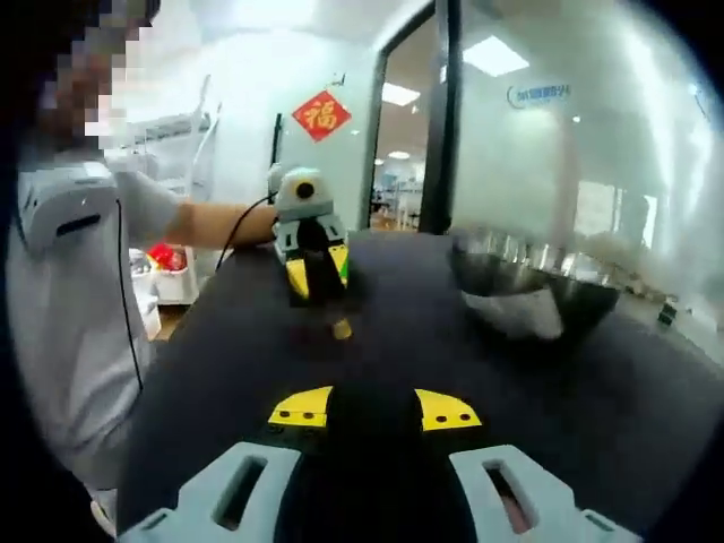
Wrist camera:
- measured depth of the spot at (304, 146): 1.576 m
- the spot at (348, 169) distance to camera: 1.694 m
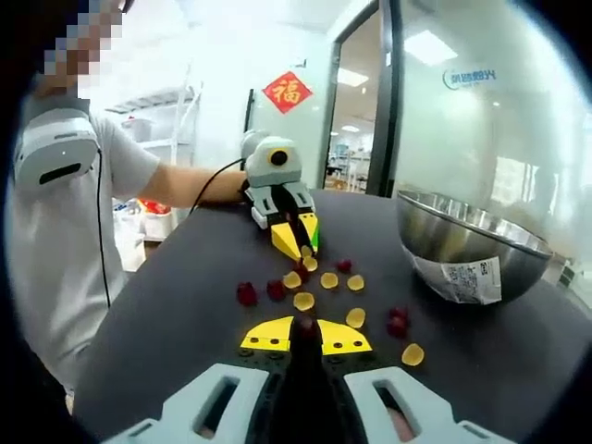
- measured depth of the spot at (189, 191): 0.336 m
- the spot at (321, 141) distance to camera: 1.685 m
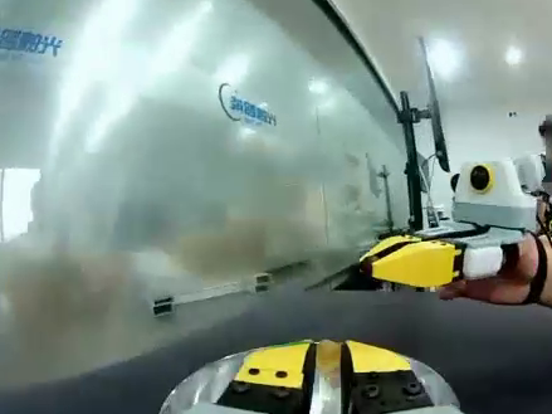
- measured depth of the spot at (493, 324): 0.338 m
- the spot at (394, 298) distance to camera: 0.629 m
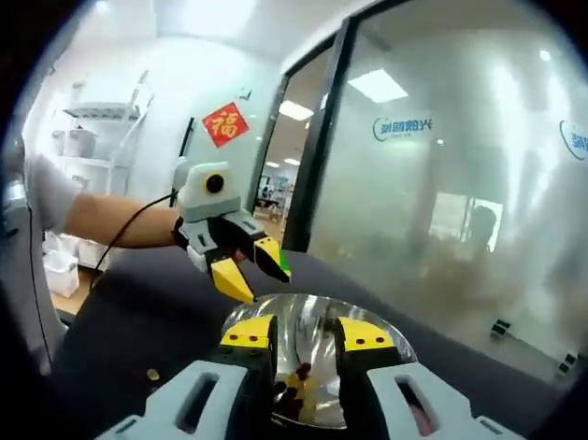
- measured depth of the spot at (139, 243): 0.258 m
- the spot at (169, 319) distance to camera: 0.237 m
